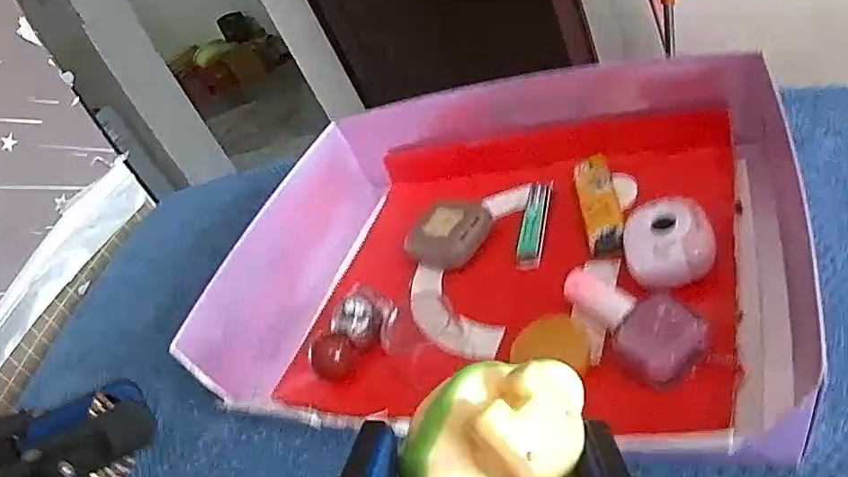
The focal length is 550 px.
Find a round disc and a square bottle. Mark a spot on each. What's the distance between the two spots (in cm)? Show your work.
Round disc: at (551, 343), depth ≈ 25.5 cm
Square bottle: at (661, 337), depth ≈ 22.9 cm
Offset across the image ≈ 4.5 cm
Depth offset = 25.5 − 22.9 = 2.6 cm
Total distance = √(offset across the image² + depth offset²) = √(4.5² + 2.6²) = 5.2 cm
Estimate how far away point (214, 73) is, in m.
3.745
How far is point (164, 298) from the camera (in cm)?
47.4
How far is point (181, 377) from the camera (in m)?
0.375
